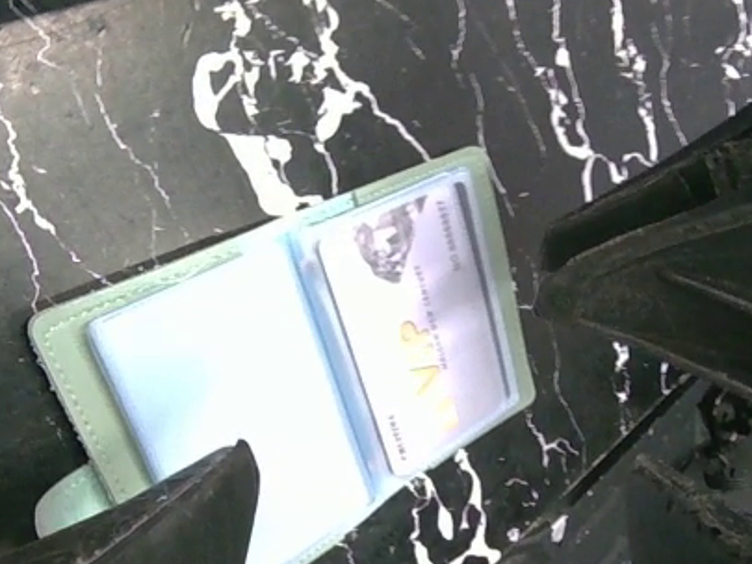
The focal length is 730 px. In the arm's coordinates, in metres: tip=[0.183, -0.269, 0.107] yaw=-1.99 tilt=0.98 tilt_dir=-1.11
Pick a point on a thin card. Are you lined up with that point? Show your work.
Thin card: at (398, 260)
Spot straight below the gripper: (242, 406)
Gap right in the image: about 0.055 m
Gap up in the image: about 0.041 m
Image right, in the arm's axes = (cos(yaw), sin(yaw)) = (cos(-1.99), sin(-1.99)) = (-0.407, -0.913)
Image up, in the arm's axes = (-sin(yaw), cos(yaw)) = (0.913, -0.407)
Move = gap right * image right + gap up * image up = 0.055 * (-0.407, -0.913) + 0.041 * (0.913, -0.407) = (0.015, -0.067) m
Goal = tip + move = (0.183, -0.269) + (0.015, -0.067) = (0.198, -0.336) m
Length of the move = sqrt(0.015^2 + (-0.067)^2) = 0.069 m
Lined up (within 0.02 m)? 0.069 >= 0.02, so no
